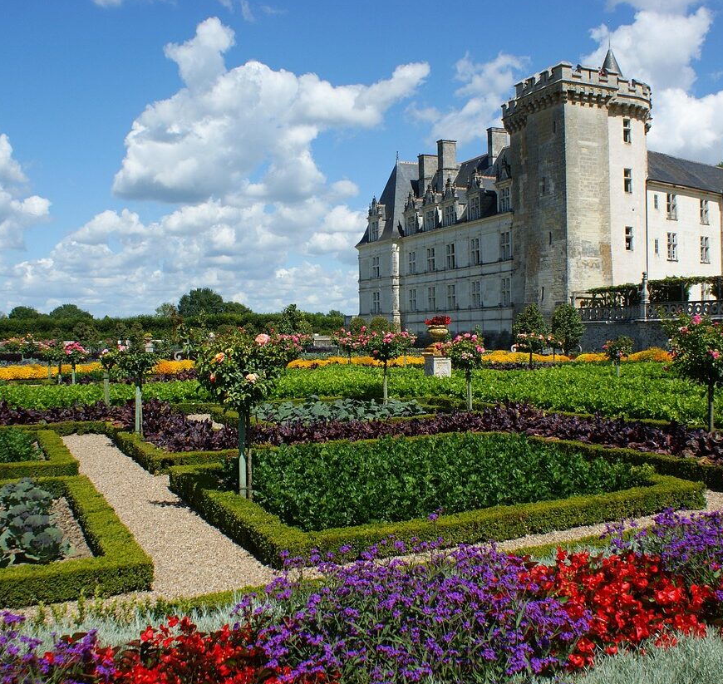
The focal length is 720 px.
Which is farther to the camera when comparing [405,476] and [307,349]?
[307,349]

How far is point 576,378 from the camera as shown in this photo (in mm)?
19827

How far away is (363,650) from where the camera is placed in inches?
154

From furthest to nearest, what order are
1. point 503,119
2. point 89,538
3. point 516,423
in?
point 503,119 → point 516,423 → point 89,538

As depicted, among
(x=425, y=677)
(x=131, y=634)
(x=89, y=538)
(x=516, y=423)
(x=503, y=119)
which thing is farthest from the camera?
(x=503, y=119)

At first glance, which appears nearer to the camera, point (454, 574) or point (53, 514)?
point (454, 574)

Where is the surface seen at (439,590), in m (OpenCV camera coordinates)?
(0.47, 1.52, 4.38)

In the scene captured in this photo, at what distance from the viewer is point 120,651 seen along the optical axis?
13.3ft

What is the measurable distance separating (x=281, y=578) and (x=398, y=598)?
78 cm

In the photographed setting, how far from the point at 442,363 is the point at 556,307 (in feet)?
51.0

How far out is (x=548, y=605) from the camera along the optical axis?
4.37 meters

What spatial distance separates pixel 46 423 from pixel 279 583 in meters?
12.5

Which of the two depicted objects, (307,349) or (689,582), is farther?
(307,349)

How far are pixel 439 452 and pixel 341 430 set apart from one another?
132 inches

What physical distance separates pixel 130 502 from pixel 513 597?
6.62 meters

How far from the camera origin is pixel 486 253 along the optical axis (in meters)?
42.8

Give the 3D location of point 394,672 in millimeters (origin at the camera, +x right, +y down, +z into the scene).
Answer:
(171, 1726, 3736)

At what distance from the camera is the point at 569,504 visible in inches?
315

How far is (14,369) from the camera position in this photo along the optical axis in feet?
90.8

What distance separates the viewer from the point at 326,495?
25.6 ft

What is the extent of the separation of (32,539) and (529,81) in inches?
1415

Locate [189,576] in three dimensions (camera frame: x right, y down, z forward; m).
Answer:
(-1.60, 2.18, 6.64)

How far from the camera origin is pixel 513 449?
1028cm
